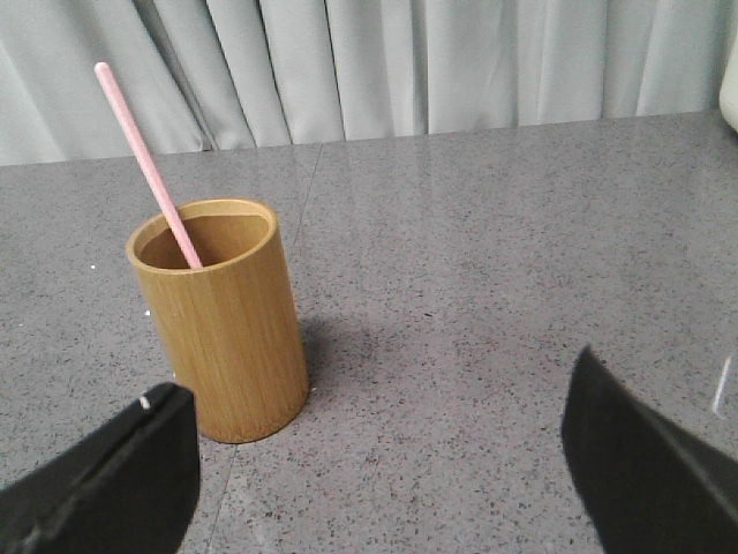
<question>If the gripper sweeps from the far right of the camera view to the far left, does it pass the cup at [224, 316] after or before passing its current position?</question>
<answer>after</answer>
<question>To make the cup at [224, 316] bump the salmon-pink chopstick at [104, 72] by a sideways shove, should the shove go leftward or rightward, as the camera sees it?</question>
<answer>leftward</answer>
